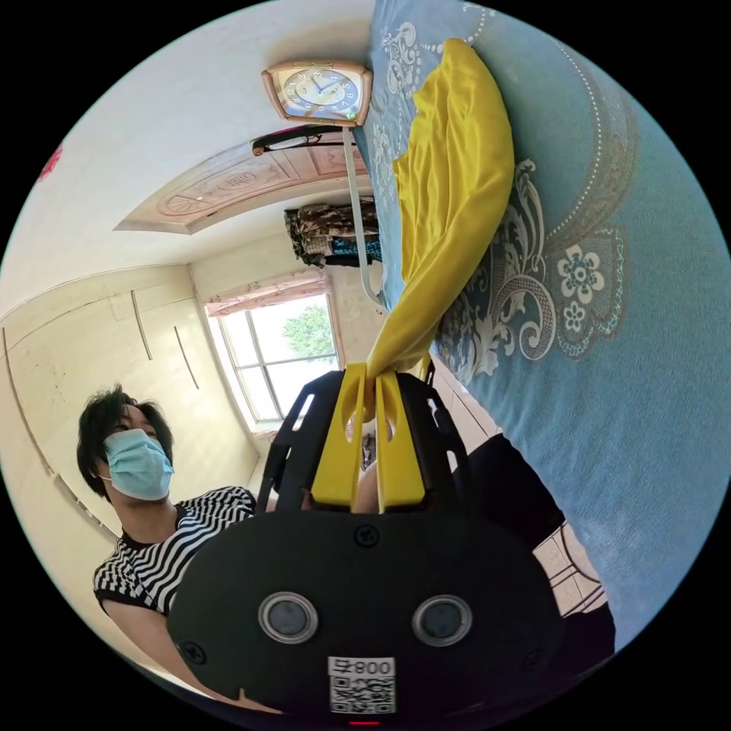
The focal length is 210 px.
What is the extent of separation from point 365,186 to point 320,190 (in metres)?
0.453

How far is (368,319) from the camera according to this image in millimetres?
3568

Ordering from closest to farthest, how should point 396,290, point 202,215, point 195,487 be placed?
point 396,290 → point 202,215 → point 195,487

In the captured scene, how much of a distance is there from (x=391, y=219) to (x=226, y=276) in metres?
3.602

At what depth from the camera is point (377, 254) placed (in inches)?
98.15

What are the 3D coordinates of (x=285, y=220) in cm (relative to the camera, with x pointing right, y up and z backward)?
(-96.6, 179.2, -204.0)

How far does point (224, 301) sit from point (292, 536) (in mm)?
4148

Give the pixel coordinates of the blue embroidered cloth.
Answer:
(624, 365)

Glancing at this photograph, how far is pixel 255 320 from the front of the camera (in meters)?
3.602

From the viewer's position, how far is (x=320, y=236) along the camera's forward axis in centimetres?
206.0

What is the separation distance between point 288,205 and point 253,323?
7.780ft

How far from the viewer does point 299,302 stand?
344.5 centimetres

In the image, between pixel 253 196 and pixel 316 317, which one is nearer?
pixel 253 196

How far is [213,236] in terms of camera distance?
204.7cm

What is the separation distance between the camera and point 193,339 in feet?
9.943

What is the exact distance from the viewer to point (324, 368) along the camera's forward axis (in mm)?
4031

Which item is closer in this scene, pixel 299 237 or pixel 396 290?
pixel 396 290

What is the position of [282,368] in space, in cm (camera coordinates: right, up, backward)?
(-175.0, 8.0, -415.3)
